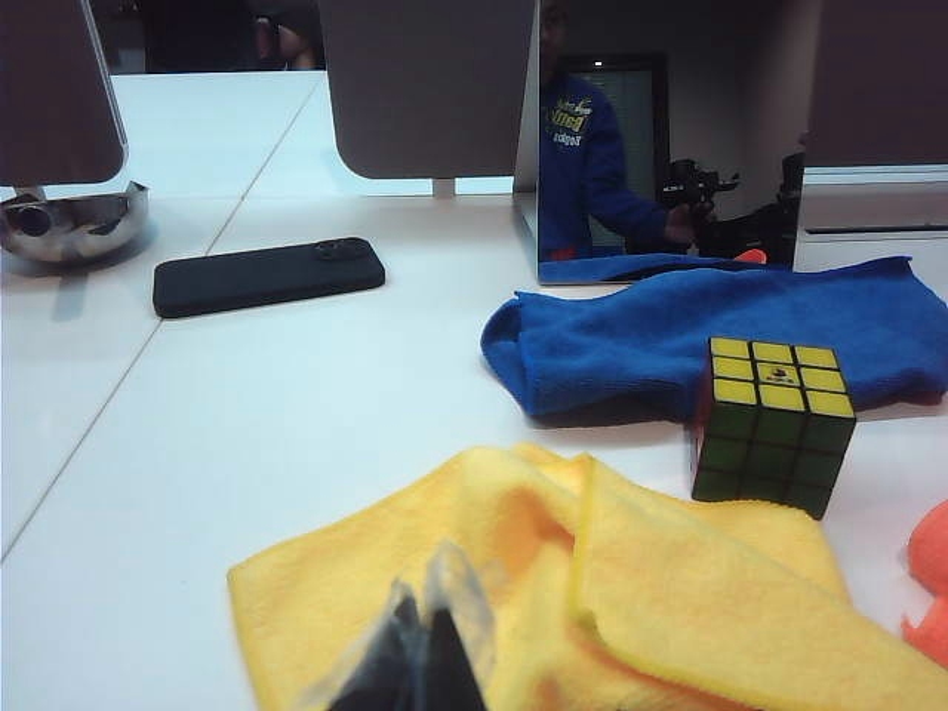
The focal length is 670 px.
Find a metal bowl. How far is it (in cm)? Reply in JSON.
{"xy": [70, 230], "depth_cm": 50.9}
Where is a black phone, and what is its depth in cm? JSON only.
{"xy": [222, 282], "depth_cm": 48.5}
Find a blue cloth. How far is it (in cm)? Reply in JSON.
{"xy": [633, 344], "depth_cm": 40.7}
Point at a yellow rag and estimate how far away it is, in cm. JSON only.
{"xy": [640, 599], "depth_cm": 21.3}
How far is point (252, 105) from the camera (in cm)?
100.2
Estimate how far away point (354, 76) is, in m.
0.60
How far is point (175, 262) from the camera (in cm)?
51.2
